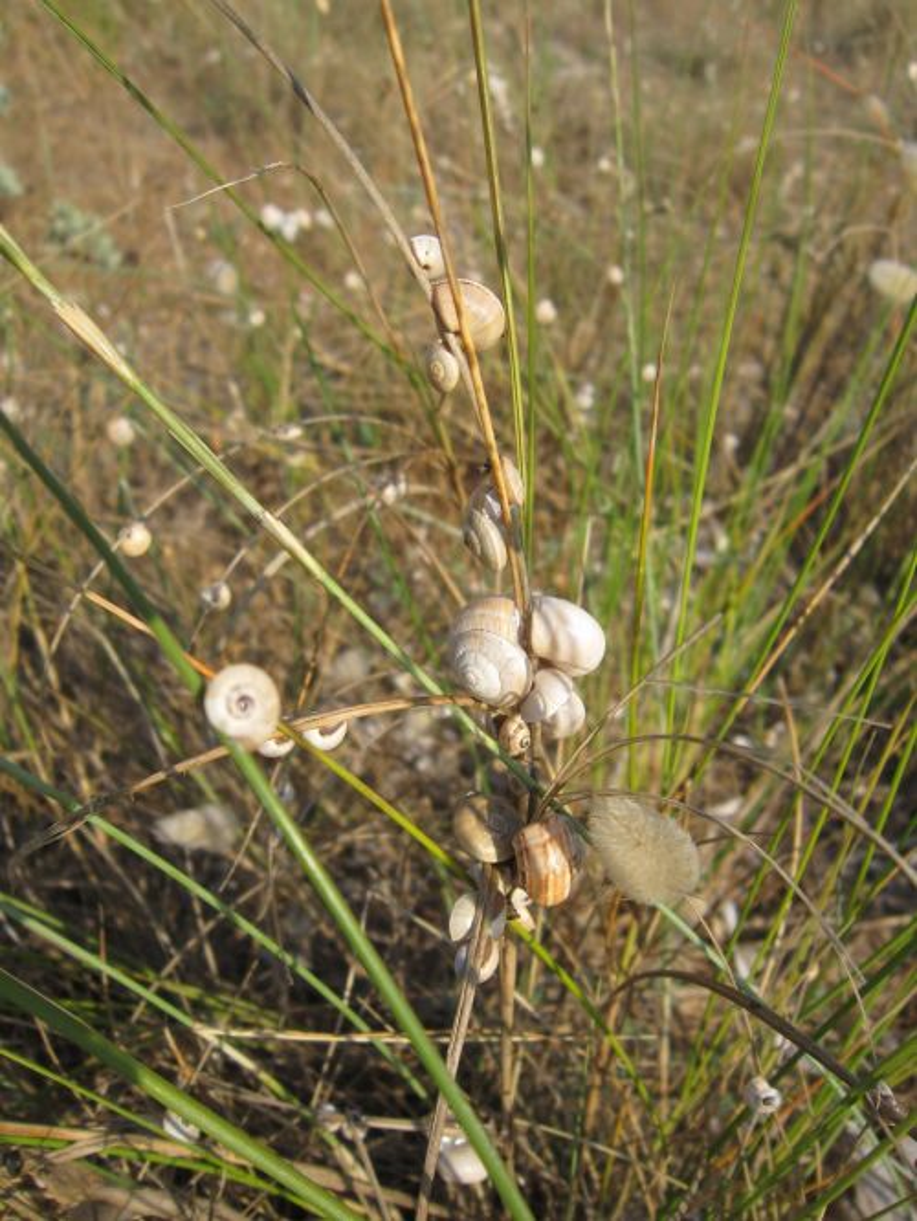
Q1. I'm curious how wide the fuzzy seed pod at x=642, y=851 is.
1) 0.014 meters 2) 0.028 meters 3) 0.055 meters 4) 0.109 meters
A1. 1

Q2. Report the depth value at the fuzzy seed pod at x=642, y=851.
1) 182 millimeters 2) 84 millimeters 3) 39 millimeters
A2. 1

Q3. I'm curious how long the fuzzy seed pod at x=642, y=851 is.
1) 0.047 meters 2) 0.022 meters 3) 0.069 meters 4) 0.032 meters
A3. 2

